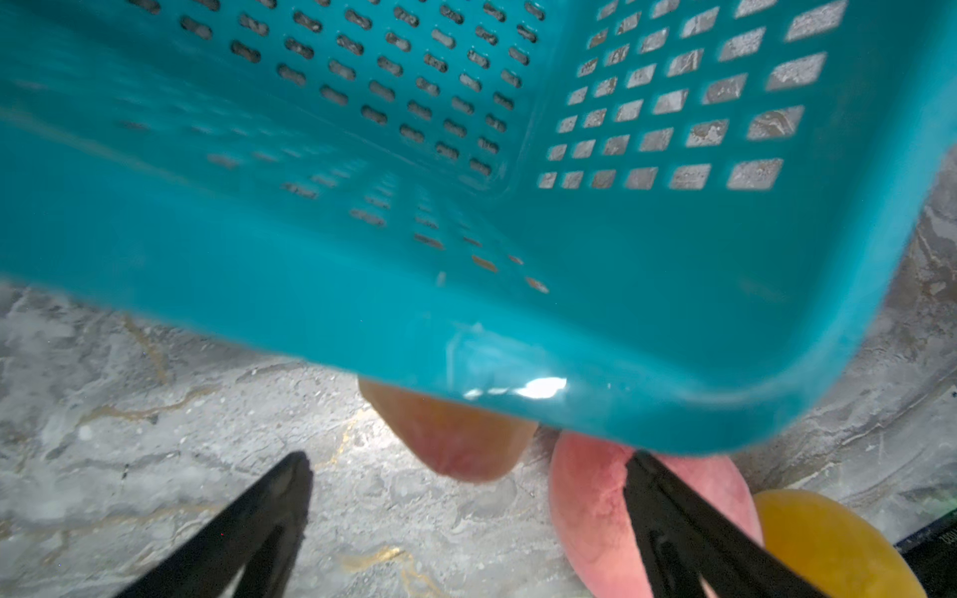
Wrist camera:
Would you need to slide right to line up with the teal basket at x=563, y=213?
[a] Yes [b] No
[a]

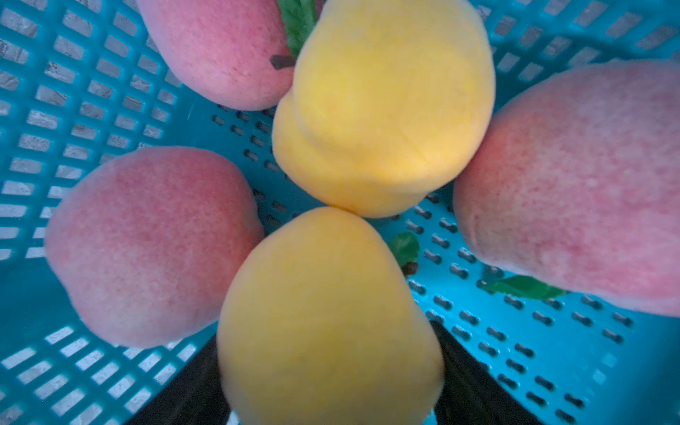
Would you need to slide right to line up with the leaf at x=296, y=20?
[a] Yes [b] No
[b]

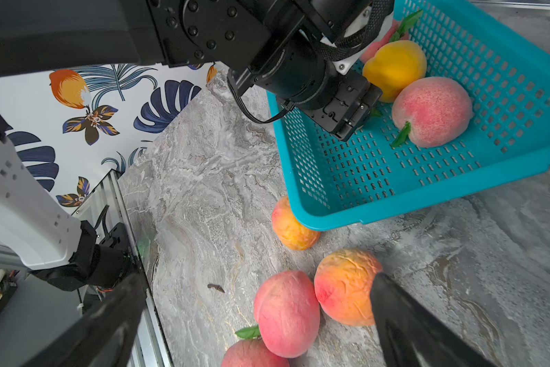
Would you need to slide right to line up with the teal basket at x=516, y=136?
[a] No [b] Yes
[b]

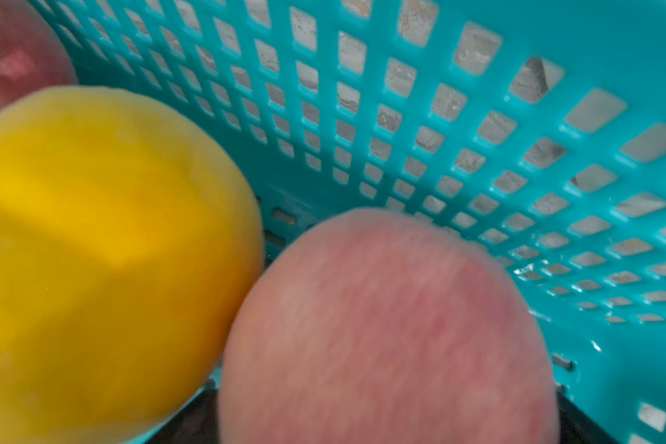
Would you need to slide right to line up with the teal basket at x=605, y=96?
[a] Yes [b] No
[a]

